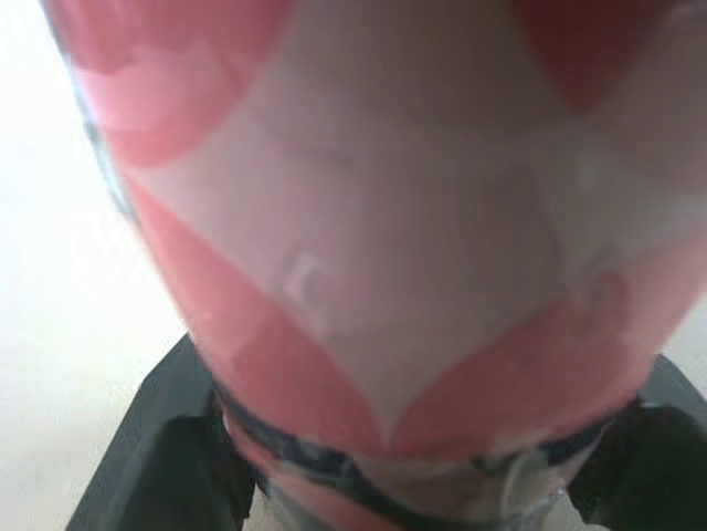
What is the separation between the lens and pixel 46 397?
0.105m

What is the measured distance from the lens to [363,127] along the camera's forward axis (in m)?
0.045

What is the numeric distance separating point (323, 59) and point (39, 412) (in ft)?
0.356

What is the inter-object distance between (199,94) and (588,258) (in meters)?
0.053

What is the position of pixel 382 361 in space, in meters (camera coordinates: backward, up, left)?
(-0.054, -0.012, -0.004)

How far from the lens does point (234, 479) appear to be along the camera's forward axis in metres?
0.069

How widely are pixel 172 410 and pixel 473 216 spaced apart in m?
0.049

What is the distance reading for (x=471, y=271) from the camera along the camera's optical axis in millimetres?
51

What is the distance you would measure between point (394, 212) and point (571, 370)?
3.4 centimetres

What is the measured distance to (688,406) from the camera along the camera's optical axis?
0.062 m

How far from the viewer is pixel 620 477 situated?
6.6 centimetres

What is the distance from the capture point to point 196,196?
0.054 meters

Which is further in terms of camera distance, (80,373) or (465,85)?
(80,373)

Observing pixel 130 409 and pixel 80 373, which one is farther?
pixel 80 373

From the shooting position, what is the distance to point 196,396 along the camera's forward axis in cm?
6.4

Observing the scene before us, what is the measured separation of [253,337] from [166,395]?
0.061ft

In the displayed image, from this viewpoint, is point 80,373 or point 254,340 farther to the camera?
point 80,373

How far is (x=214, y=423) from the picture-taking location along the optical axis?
0.211ft

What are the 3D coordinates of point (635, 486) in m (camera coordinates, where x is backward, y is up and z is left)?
(-0.065, -0.033, -0.042)

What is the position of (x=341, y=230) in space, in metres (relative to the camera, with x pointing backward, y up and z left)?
(-0.049, 0.004, 0.001)
